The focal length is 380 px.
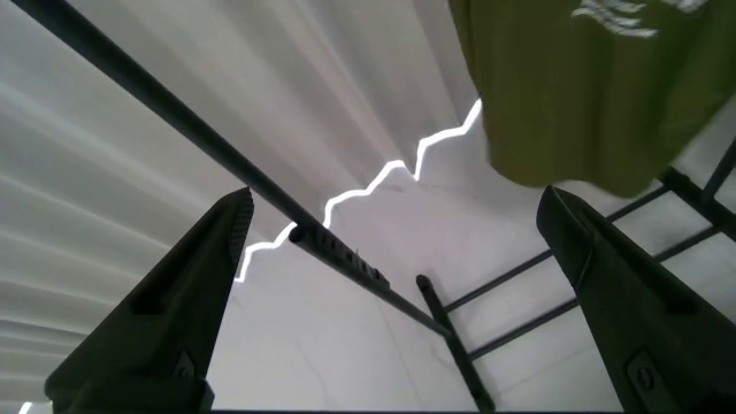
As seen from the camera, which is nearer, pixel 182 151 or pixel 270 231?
pixel 182 151

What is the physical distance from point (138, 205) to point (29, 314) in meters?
0.57

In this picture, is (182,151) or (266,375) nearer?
(182,151)

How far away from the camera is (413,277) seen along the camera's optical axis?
3.813ft

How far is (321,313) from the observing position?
4.073ft

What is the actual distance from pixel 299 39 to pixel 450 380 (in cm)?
95.5

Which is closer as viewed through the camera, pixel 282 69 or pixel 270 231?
pixel 282 69

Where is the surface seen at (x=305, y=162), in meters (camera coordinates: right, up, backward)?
(-0.197, 0.146, -1.228)

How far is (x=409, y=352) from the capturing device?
1.06m

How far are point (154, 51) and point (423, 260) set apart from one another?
895 mm

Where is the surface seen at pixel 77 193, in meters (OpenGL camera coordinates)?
(-0.756, 0.035, -0.973)

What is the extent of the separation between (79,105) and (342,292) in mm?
864

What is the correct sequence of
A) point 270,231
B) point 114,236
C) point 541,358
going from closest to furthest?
point 541,358, point 114,236, point 270,231

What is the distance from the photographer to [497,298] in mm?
1031

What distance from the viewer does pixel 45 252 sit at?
1.06 meters

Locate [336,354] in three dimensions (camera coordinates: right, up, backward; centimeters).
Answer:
(-9.0, -45.6, -115.2)

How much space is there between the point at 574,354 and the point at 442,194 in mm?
590

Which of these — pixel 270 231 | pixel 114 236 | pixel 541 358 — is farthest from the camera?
pixel 270 231

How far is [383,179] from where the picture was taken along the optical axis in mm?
1385

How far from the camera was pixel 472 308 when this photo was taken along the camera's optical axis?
1.04m

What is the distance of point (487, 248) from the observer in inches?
43.48

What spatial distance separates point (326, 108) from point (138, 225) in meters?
0.67

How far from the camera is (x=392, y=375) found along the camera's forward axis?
1055 mm
